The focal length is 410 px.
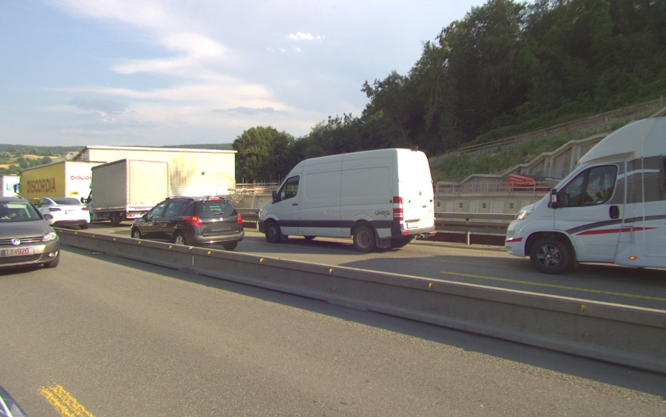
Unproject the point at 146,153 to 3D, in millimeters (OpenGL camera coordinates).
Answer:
(-29566, 8397, -64039)

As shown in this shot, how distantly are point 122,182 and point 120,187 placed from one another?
0.37 metres

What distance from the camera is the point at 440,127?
77.7 m

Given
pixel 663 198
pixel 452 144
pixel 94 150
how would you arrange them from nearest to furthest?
pixel 663 198, pixel 94 150, pixel 452 144

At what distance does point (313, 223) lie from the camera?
11.9m

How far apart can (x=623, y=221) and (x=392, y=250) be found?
553 centimetres

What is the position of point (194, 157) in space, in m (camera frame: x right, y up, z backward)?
(-23.99, 8.47, -70.06)

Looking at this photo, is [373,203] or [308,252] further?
[308,252]

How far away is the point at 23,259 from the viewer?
28.2ft

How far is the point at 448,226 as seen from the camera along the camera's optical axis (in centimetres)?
1250

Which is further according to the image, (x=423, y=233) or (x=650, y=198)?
(x=423, y=233)

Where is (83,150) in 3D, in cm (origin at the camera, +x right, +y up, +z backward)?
(-3585, 816, -5794)

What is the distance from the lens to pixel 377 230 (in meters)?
10.5

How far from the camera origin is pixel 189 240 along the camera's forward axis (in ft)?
32.7

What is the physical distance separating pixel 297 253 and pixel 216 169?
6611cm

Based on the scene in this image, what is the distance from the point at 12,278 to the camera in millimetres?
7862

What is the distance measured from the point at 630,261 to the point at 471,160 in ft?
170

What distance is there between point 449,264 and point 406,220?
1.70 m

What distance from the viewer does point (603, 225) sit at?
7.25 meters

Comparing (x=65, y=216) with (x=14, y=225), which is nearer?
(x=14, y=225)

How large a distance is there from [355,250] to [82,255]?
24.4 ft

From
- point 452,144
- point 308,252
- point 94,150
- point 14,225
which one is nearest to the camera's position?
point 14,225

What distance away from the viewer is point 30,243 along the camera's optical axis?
874 cm
